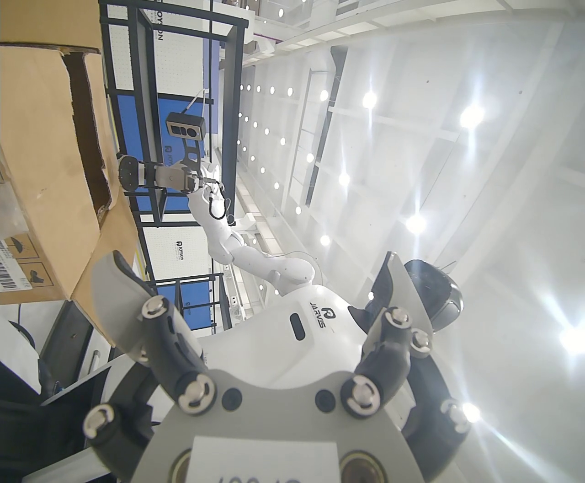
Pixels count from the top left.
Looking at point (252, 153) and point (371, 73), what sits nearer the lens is point (371, 73).
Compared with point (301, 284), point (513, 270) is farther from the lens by 1.70 metres.
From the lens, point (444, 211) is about 3.53 metres away.
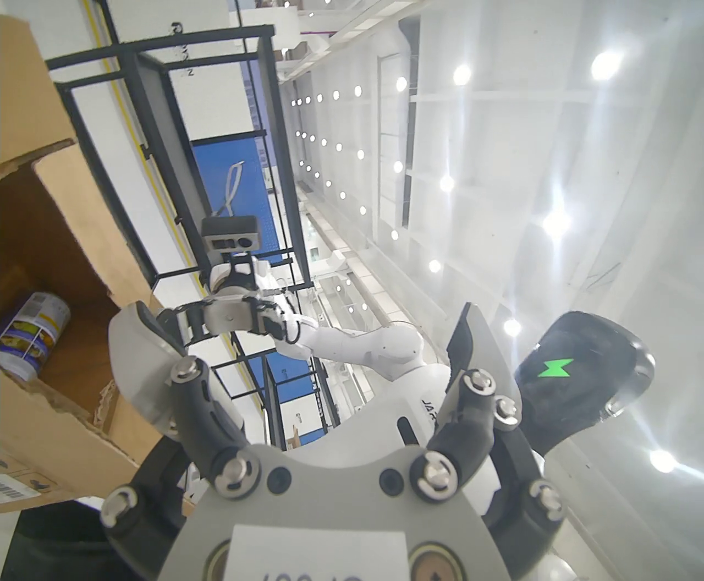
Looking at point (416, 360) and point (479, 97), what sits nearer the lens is point (416, 360).
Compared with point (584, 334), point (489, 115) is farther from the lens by 3.11 metres.
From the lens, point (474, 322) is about 0.11 metres away.
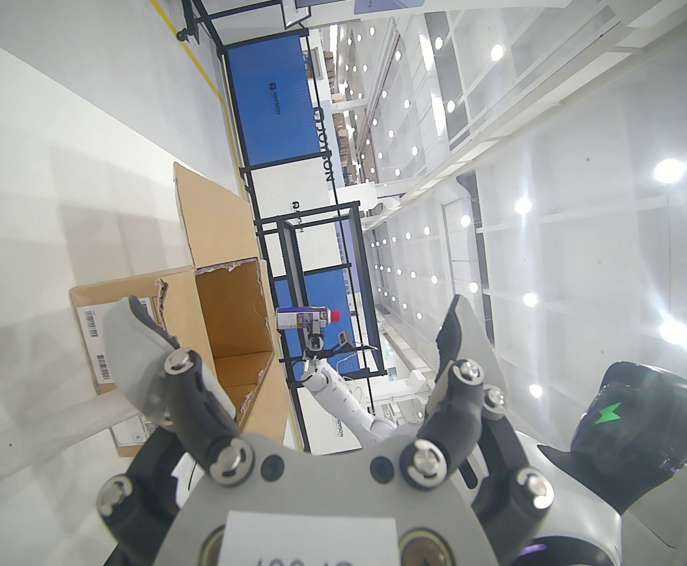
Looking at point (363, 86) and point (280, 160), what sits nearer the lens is point (280, 160).
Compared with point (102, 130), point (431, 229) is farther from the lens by 5.67 metres.
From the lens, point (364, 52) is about 5.36 metres away.
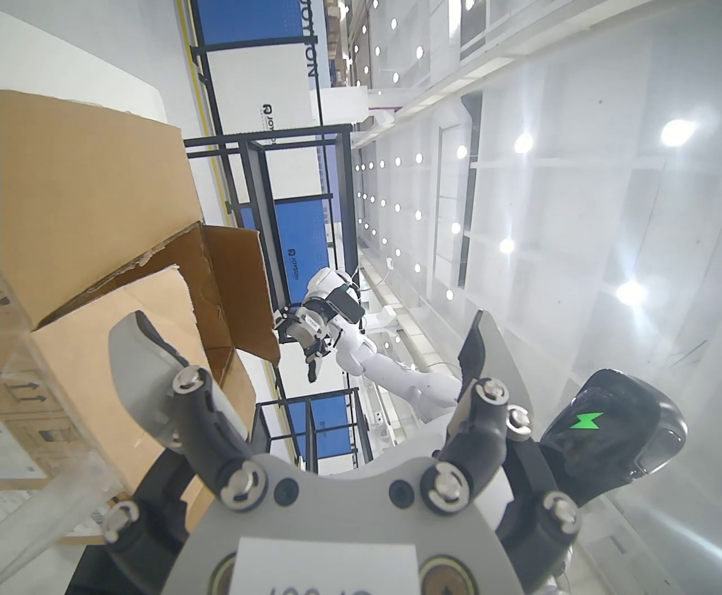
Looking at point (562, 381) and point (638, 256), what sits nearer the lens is point (638, 256).
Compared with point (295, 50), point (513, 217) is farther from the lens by 1.89 metres.
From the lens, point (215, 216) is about 2.64 metres away.
